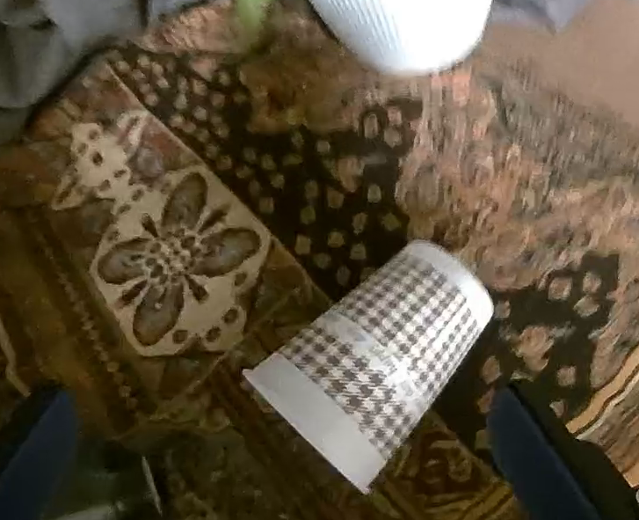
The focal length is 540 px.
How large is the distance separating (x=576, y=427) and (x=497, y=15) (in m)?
0.247

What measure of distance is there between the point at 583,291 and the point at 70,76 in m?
0.403

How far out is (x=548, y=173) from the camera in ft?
0.870

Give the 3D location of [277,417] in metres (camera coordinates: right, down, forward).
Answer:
(-0.020, 0.077, 0.258)

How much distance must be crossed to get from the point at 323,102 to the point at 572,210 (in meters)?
0.159

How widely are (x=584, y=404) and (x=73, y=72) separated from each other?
0.428 meters

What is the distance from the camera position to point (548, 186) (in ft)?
0.863

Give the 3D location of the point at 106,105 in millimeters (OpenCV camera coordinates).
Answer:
(-161, -117, 379)

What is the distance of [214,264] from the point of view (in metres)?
0.300

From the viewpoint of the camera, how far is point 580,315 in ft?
0.772

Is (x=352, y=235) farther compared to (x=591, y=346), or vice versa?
(x=352, y=235)

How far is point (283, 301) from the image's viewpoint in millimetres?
280

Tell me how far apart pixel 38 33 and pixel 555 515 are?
1.291 ft

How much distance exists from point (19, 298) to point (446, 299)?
11.26 inches

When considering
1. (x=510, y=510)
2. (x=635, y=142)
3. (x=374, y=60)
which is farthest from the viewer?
(x=374, y=60)

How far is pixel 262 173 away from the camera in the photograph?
314 millimetres

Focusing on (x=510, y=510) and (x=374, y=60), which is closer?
(x=510, y=510)

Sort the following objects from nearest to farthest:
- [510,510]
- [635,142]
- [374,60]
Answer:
[510,510], [635,142], [374,60]

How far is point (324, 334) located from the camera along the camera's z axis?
8.04 inches

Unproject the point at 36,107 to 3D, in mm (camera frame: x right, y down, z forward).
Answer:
(-240, -129, 405)

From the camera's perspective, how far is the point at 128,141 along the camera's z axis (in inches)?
14.06

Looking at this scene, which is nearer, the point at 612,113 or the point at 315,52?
the point at 612,113

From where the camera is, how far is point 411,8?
10.20 inches
